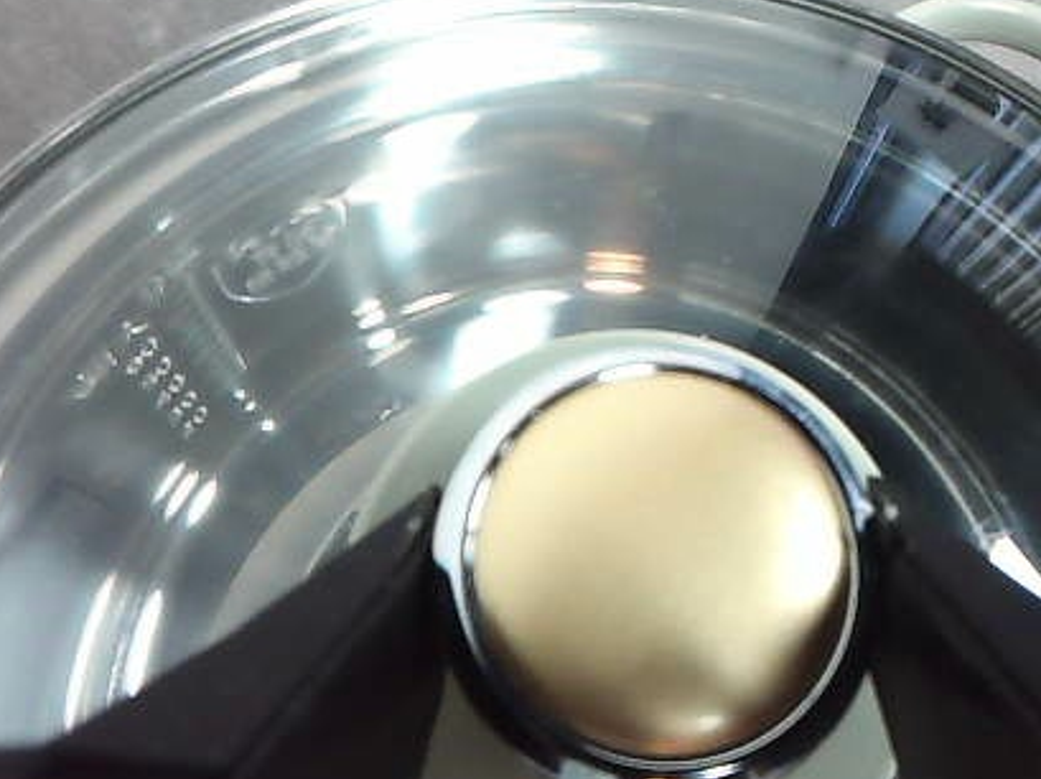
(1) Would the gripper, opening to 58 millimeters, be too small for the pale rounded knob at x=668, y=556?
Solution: No
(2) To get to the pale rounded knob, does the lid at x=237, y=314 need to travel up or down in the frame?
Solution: Down
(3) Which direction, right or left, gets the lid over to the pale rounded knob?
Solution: Right
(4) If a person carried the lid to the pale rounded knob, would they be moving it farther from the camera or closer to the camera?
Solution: Closer
